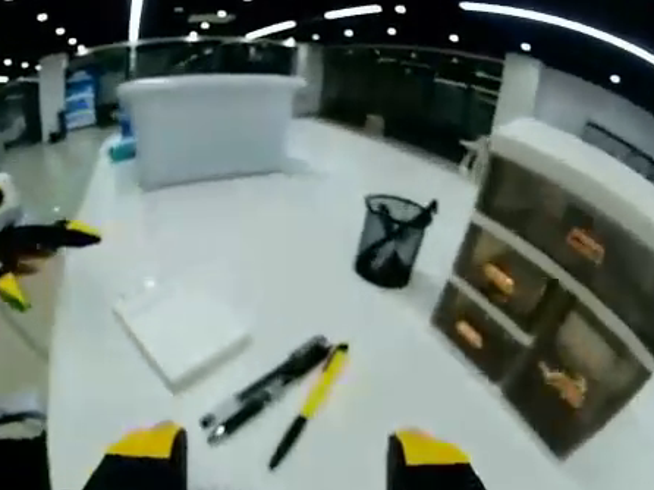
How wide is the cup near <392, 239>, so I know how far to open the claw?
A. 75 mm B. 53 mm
A
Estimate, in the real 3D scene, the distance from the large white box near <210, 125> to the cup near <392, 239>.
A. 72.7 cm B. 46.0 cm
B
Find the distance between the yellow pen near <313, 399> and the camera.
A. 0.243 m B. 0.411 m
A
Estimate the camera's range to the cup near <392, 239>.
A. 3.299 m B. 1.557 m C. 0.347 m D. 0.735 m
C
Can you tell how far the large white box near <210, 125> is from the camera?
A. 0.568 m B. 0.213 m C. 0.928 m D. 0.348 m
A
